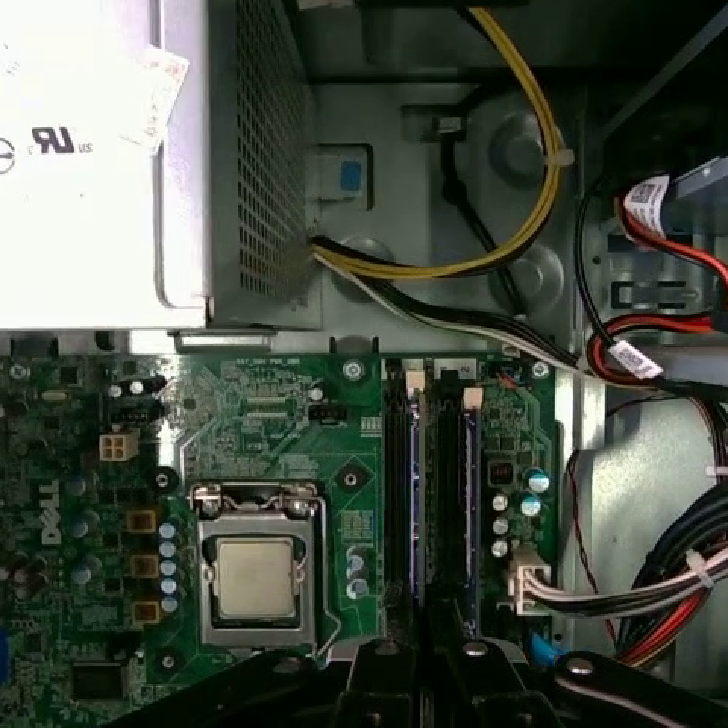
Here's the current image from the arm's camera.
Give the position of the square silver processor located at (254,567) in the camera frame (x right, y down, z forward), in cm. [-5.0, 7.6, 23.4]
